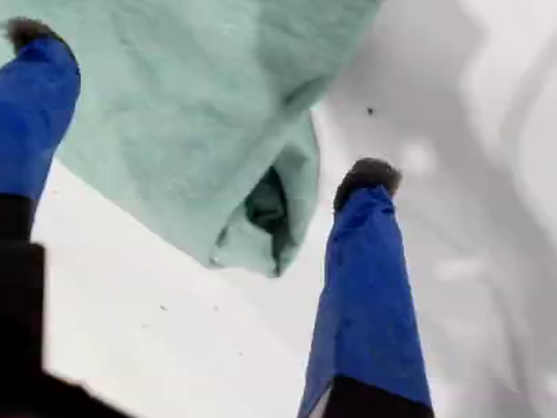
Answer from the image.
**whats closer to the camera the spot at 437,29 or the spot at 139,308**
the spot at 437,29

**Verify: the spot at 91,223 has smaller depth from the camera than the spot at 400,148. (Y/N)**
N

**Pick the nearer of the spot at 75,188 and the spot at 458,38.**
the spot at 458,38

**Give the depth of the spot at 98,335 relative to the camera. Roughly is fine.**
18 inches

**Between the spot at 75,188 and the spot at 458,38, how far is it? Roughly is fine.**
10 inches

